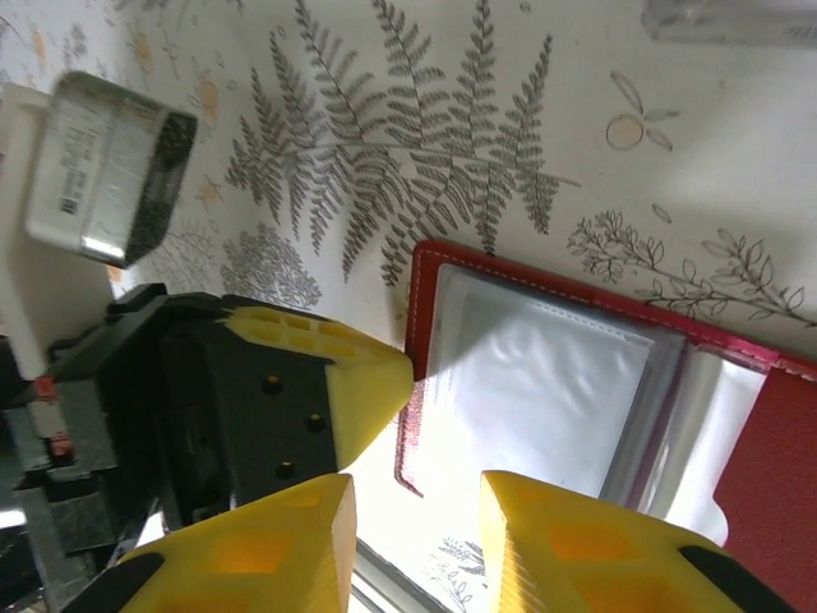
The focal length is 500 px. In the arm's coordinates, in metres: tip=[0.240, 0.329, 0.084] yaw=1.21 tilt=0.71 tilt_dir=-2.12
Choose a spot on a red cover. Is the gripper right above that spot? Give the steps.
Red cover: pixel (767, 488)
Going straight down, the gripper lands at: (557, 381)
Gap right in the image ≈ 0.051 m
Gap up in the image ≈ -0.015 m
Image right, in the arm's axes = (cos(yaw), sin(yaw)) = (cos(1.21), sin(1.21)) = (0.353, 0.936)
Image up, in the arm's axes = (-sin(yaw), cos(yaw)) = (-0.936, 0.353)
Move = gap right · image right + gap up · image up = 0.051 · (0.353, 0.936) + (-0.015) · (-0.936, 0.353) = (0.032, 0.042) m
New position = tip + move = (0.240, 0.329) + (0.032, 0.042) = (0.272, 0.371) m
Distance to move = √(0.032² + 0.042²) = 0.053 m
Lined up (within 0.02 m)? 0.053 ≥ 0.02, so no
